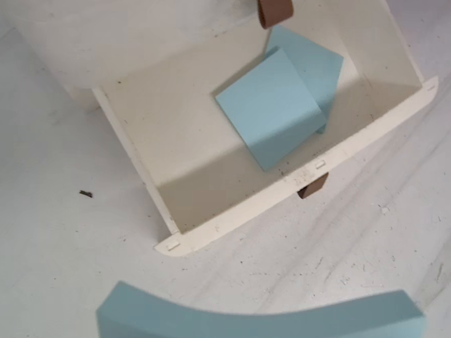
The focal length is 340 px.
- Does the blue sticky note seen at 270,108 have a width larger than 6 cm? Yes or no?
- yes
